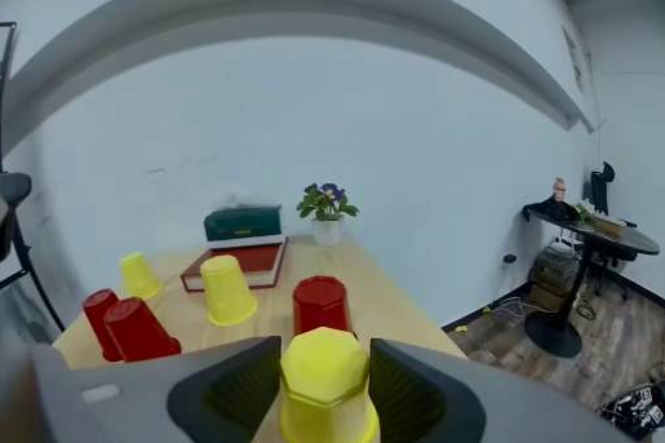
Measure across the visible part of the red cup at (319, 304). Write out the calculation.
True span ≈ 4.7 cm
Edges: (292, 306), (347, 304)
Span in pixels = √((347 - 292)² + (306 - 304)²) = 55 px
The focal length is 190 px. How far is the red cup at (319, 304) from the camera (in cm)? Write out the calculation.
Depth = focal length · true span / span in pixels = 190 · 4.7 / 55 = 16.2 cm
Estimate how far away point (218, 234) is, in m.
0.362
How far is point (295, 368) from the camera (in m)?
0.095
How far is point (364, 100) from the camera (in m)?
0.502
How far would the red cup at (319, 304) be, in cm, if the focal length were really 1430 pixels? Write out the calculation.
Depth = focal length · true span / span in pixels = 1430 · 4.7 / 55 = 122.2 cm
